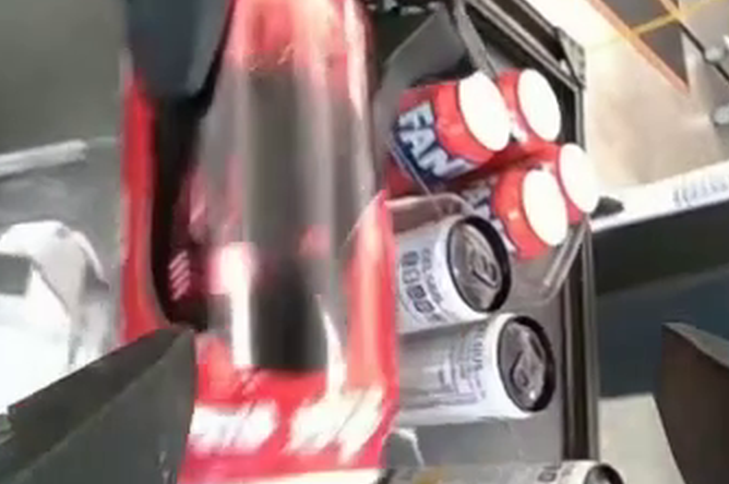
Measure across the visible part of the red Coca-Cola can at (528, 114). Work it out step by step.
Actual size: about 7.1 cm
Edges: (524, 157), (533, 70)
Size in pixels = sqrt((533 - 524)^2 + (157 - 70)^2) = 87 px
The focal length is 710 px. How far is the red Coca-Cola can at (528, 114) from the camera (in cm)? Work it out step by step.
Distance = focal length * actual size / size in pixels = 710 * 7.1 / 87 = 57.9 cm
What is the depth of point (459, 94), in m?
0.499
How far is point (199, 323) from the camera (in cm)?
13.5
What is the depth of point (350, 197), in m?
0.148
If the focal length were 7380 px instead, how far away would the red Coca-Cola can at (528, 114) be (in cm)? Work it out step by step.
Distance = focal length * actual size / size in pixels = 7380 * 7.1 / 87 = 602.3 cm
